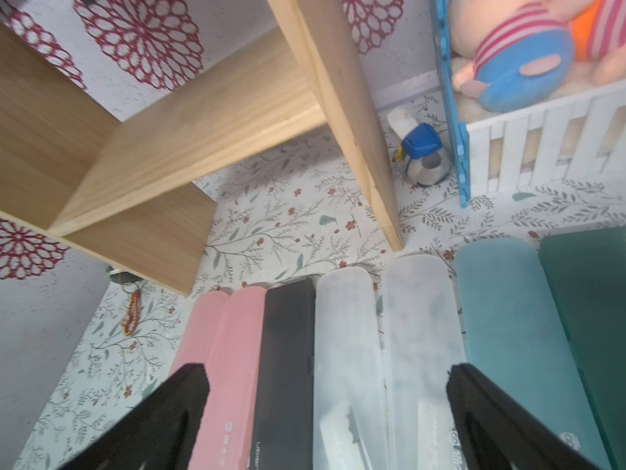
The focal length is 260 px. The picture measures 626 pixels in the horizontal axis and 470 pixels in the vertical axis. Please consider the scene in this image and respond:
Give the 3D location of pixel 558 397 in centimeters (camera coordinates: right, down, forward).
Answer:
(19.7, 12.1, 20.1)

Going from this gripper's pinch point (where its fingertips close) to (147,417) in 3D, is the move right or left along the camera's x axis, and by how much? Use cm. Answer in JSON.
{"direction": "left", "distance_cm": 4.9}

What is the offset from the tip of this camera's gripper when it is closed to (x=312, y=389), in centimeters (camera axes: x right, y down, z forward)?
(-0.6, 11.0, 19.8)

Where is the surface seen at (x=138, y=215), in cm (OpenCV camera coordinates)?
(-28.0, -3.0, 44.0)

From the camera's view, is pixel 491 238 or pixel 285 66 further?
pixel 491 238

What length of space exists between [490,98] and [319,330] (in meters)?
0.32

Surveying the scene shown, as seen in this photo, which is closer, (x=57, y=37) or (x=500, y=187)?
(x=500, y=187)

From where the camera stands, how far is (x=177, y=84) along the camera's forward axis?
0.56m

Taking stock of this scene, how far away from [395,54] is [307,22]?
1.288 feet

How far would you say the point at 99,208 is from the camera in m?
0.30

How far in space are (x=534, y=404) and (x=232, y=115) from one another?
349mm

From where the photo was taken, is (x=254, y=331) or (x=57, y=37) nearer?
(x=254, y=331)

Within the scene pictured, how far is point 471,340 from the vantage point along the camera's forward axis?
25.2cm

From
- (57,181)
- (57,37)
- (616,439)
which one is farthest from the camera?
(57,37)

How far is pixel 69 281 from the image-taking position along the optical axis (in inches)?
26.35

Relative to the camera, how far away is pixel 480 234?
0.972ft

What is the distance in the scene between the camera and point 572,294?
216 mm

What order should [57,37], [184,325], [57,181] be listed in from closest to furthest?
[57,181] → [184,325] → [57,37]

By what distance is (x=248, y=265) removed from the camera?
460 millimetres

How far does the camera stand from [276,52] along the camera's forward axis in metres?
0.27

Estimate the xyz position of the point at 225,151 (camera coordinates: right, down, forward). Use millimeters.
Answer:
(-72, -65, 222)

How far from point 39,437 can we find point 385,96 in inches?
33.80

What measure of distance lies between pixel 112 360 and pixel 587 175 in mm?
760

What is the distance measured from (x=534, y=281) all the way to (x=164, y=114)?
46.5 cm

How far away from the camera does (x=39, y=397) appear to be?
23.65 inches

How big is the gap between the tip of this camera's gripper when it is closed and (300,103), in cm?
17.4

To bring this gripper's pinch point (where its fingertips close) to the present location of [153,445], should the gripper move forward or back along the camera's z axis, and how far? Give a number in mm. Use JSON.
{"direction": "back", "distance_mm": 20}
